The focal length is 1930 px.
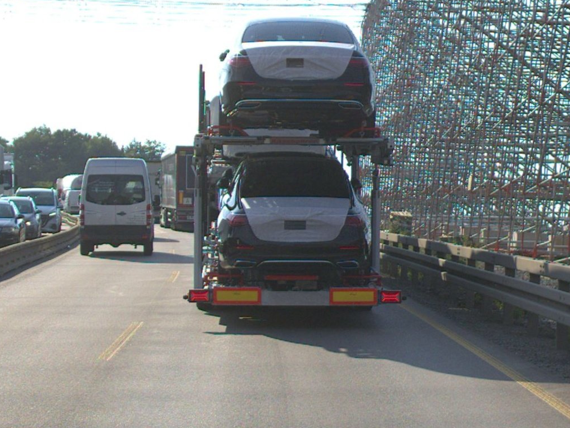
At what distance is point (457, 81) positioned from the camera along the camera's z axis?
78482 mm

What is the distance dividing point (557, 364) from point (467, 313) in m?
8.29

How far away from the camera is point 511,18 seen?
6536 centimetres

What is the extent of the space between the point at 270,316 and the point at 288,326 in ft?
3.40

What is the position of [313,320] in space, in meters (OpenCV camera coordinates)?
(0.36, 1.35, 24.48)

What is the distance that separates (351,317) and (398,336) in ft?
11.0

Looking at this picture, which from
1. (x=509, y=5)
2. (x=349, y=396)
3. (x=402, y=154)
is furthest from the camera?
(x=509, y=5)

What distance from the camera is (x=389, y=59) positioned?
22705 mm

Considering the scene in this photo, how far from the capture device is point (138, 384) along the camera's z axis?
15.9 meters

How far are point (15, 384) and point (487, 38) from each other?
5878 cm

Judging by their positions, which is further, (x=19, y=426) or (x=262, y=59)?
(x=262, y=59)

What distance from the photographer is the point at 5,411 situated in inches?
542

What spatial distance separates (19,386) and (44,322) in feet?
26.2

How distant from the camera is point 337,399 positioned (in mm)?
14999

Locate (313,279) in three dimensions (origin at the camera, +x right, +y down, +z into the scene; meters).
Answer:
(0.35, 0.81, 24.07)

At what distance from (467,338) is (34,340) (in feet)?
15.7

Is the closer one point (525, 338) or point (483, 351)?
point (483, 351)

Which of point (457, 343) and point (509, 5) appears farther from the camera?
point (509, 5)

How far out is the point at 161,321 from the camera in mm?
23871

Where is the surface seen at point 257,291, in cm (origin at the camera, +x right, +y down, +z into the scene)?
(-32, 89, 2243)

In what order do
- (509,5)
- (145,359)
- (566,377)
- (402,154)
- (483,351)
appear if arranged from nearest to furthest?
(566,377), (145,359), (483,351), (402,154), (509,5)

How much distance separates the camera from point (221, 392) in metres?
15.4

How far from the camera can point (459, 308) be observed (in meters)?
27.5
